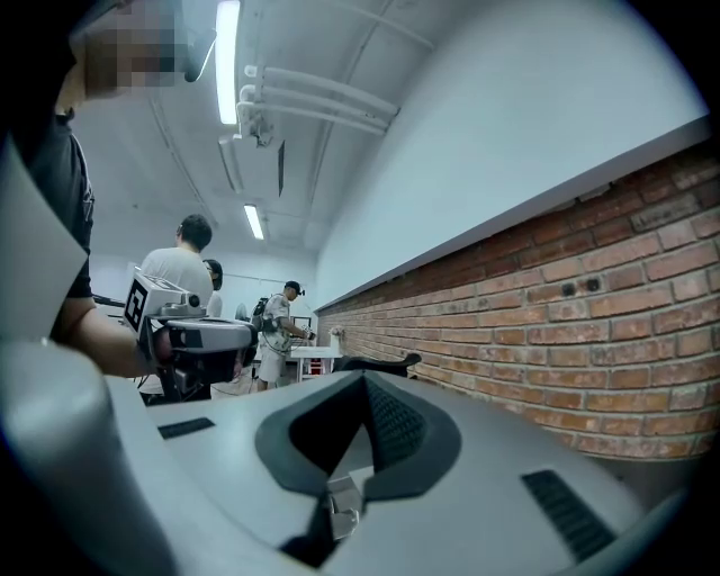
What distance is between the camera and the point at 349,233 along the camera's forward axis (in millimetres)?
1809

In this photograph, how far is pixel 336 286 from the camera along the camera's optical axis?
2.037m

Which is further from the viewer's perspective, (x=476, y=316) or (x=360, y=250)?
(x=360, y=250)

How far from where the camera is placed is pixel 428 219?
0.671 meters

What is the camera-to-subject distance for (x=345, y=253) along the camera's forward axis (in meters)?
1.818

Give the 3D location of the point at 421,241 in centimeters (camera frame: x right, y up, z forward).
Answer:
(25.1, 19.8, 70.0)

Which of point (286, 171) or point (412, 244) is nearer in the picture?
point (412, 244)

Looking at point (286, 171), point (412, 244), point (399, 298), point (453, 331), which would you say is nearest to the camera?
point (453, 331)

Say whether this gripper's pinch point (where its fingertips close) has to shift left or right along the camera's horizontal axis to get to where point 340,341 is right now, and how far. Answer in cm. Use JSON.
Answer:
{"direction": "left", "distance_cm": 27.5}

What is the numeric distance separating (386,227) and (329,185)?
185.8cm

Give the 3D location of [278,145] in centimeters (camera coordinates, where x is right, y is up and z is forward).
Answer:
(-89.4, 149.6, 138.1)

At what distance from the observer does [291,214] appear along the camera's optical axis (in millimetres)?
3069

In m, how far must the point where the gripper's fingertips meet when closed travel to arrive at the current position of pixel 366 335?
1.357

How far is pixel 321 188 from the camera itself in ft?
7.830

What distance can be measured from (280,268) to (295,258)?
474mm

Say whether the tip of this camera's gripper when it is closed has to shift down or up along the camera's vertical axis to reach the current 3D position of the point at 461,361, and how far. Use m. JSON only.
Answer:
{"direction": "down", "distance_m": 0.235}

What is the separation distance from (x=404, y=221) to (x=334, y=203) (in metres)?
2.276

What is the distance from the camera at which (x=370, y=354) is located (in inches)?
51.05

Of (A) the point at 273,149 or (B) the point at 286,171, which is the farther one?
(B) the point at 286,171

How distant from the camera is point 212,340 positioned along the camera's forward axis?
0.470 feet

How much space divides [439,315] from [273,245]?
4.608 meters

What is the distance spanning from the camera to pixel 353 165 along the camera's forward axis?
1956 millimetres

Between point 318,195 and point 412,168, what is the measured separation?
7.072ft

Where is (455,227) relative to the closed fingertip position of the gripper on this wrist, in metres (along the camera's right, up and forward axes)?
(0.328, 0.260, 0.429)

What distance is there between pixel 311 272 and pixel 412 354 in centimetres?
417.0

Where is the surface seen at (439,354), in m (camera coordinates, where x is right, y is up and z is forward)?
(0.335, -0.299, 0.685)

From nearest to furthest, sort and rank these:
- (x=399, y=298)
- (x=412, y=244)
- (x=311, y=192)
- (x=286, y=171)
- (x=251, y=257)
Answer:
(x=412, y=244) < (x=399, y=298) < (x=286, y=171) < (x=311, y=192) < (x=251, y=257)
